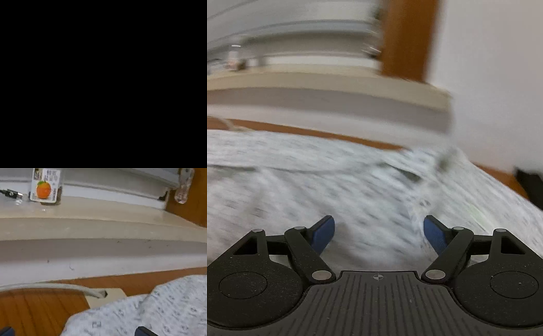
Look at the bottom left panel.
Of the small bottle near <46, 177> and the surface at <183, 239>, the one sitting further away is the surface at <183, 239>.
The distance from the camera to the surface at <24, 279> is 0.276 m.
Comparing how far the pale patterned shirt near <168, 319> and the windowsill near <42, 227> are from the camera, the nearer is the windowsill.
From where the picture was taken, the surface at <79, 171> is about 0.346 m away.
